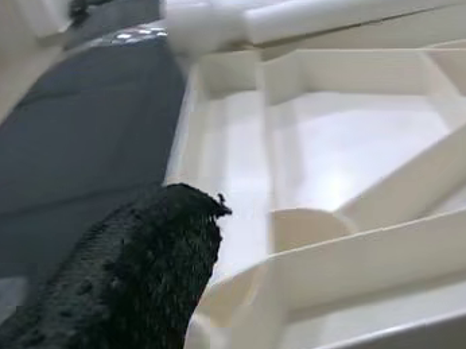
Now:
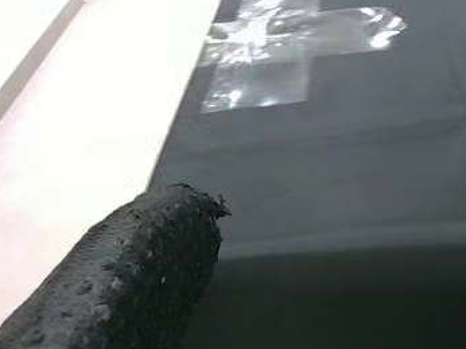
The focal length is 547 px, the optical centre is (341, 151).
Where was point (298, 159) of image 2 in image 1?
out of view
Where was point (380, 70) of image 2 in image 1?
out of view
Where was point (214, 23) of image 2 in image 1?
out of view
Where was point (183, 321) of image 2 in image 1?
on the gripper
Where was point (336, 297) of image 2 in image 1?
out of view
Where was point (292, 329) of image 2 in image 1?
out of view
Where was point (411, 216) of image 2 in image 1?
out of view
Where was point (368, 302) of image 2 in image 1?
out of view
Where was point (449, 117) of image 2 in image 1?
out of view
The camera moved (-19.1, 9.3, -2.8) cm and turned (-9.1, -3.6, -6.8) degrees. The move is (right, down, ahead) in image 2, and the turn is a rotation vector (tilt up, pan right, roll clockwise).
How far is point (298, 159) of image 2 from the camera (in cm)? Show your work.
In image 1: out of view, so can't triangulate
Depth by eye ≈ 24.1 cm
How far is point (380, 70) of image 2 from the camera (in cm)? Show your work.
In image 1: out of view, so can't triangulate
Depth by eye ≈ 28.8 cm
